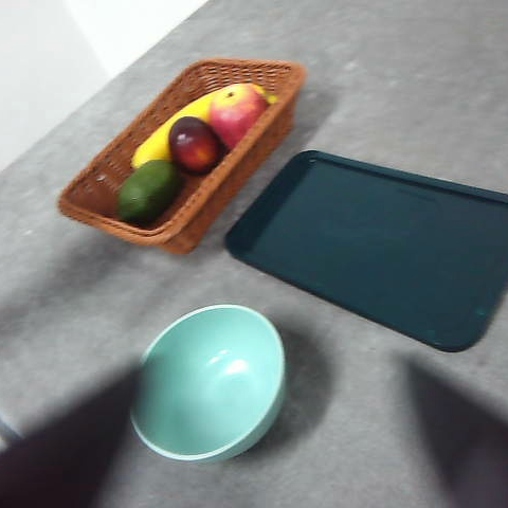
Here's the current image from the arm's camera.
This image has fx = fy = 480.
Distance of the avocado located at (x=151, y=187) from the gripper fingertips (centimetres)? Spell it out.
forty-three centimetres
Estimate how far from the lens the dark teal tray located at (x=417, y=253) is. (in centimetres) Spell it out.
forty-two centimetres
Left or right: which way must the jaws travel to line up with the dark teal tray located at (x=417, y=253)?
right
